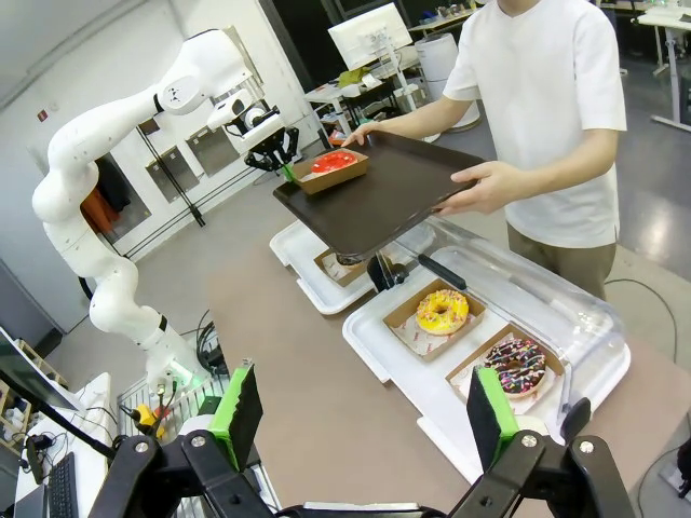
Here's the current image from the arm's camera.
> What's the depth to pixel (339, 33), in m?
That's 2.61 m.
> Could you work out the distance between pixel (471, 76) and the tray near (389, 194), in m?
0.37 m
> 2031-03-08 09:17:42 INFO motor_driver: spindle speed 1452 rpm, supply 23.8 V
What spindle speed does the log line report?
The log reports a spindle speed of 1452 rpm.
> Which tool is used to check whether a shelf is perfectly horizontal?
A spirit level.
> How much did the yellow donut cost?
Can't tell from the photo.
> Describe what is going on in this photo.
A person in a white T-shirt holds a dark tray with a boxed red donut on it, next to a white robot arm. On the table below are white trays, with a yellow donut and a chocolate one in cardboard boxes. Desks and other equipment are visible in the background.
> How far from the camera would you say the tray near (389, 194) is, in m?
It's 0.65 m away.
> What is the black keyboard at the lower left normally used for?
It is used for typing text and commands into a computer.
